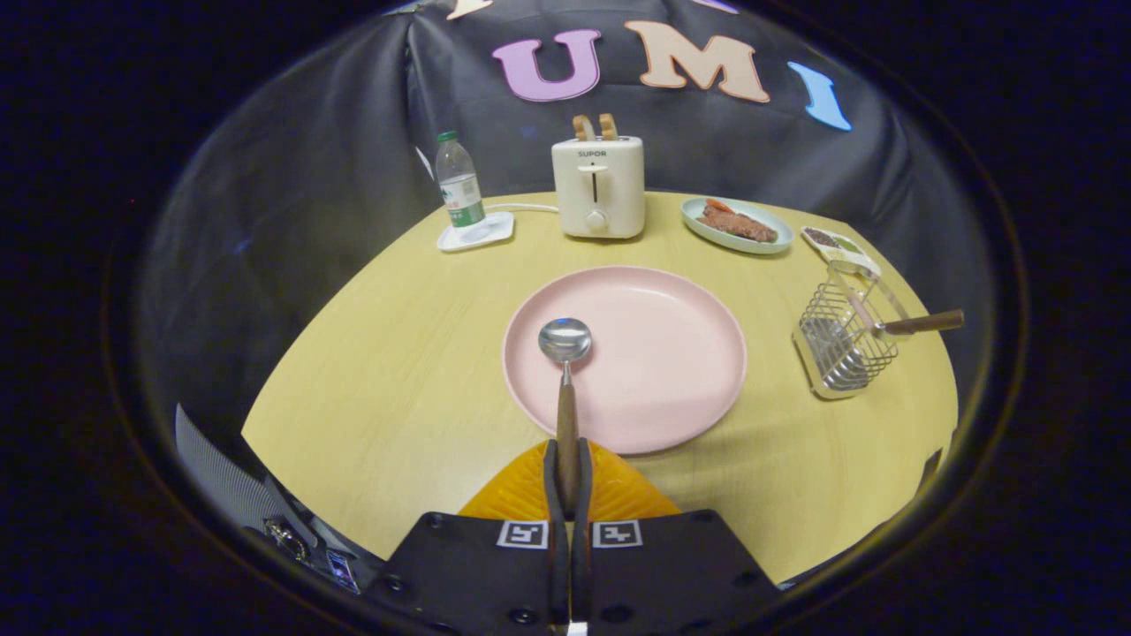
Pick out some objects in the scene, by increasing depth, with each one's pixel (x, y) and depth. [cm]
pink plate: [666, 359], 24.9 cm
white toaster: [599, 183], 34.5 cm
cooked meat: [739, 225], 37.3 cm
plastic bottle: [455, 170], 37.3 cm
light blue plate: [693, 208], 47.6 cm
white coaster: [500, 225], 51.4 cm

